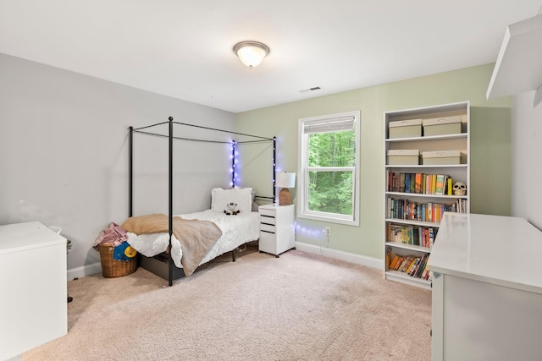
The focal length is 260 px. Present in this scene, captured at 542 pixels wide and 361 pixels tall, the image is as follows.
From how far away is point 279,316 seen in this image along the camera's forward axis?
226 cm

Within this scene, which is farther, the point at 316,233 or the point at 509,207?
the point at 316,233

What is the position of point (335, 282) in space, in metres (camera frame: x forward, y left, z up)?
(2.93, -0.73, -1.16)

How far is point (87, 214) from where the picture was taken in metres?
3.11

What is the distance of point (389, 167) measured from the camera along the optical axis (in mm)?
3090

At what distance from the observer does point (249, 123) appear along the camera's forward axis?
475 centimetres

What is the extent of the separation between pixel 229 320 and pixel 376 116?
292 cm

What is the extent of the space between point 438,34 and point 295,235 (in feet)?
10.1

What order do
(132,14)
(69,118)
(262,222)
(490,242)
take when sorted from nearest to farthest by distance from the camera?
(490,242) → (132,14) → (69,118) → (262,222)

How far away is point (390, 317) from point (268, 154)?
298cm

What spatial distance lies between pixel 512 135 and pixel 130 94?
4354 mm

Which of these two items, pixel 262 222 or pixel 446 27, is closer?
pixel 446 27

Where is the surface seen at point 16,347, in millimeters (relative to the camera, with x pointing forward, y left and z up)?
(1805, 1772, -1162)

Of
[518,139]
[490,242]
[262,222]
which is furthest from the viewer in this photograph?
[262,222]

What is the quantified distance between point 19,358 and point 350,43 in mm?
3449

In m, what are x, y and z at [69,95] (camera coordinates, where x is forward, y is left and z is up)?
(2.94, 2.28, 0.97)

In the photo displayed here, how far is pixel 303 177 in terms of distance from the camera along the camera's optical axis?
411 cm

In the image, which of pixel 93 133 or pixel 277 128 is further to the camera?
pixel 277 128

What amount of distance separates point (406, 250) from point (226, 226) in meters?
2.26

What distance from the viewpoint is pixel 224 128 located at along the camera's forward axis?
15.6 feet

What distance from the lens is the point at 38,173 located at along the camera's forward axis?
2.75 meters

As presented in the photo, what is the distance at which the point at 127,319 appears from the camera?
220cm

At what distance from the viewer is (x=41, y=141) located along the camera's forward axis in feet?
9.08
